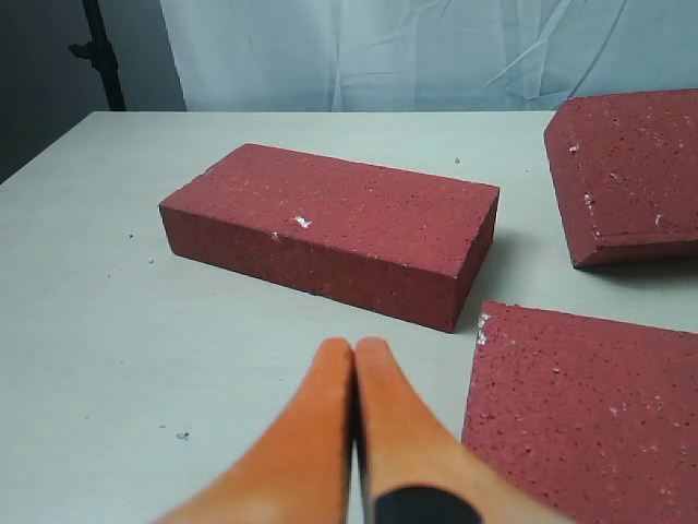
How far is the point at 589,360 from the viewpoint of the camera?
26.9 centimetres

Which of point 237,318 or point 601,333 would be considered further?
point 237,318

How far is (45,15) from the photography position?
2.379ft

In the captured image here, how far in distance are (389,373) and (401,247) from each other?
0.857 feet

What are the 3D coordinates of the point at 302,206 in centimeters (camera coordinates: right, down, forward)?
(-3.5, -2.3, 40.6)

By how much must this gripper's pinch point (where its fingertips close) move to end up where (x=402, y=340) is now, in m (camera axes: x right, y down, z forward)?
(0.035, 0.036, 0.235)

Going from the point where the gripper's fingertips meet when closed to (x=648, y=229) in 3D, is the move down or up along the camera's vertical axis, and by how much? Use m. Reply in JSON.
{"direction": "up", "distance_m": 0.037}

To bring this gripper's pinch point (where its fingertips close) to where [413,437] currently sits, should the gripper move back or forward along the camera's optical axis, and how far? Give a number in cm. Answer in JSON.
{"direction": "back", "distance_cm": 4.2}

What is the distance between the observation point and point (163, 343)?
0.362 metres

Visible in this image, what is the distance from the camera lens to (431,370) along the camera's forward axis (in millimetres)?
333

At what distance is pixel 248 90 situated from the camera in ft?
2.363

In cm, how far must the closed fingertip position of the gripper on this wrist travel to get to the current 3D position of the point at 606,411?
17.6

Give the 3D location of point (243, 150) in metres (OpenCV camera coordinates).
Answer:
(-0.096, -0.080, 0.495)

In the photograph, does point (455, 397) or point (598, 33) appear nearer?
point (455, 397)

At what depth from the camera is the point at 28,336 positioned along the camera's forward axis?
14.66 inches

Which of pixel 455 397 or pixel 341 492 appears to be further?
pixel 455 397

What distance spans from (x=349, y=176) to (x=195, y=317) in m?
0.165

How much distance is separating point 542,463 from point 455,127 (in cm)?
46.4

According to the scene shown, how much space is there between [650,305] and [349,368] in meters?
0.342

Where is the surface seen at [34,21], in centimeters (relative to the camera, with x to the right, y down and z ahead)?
(-42.2, -29.0, 73.0)

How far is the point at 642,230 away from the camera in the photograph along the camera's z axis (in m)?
0.361

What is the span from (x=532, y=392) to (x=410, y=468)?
0.207 m

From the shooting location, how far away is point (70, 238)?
470mm

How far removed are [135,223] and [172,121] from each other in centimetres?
23.5

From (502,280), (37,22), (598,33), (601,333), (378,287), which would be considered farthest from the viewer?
(37,22)

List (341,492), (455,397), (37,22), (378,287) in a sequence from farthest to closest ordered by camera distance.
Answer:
(37,22) > (378,287) > (455,397) > (341,492)

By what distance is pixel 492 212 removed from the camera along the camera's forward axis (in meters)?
0.405
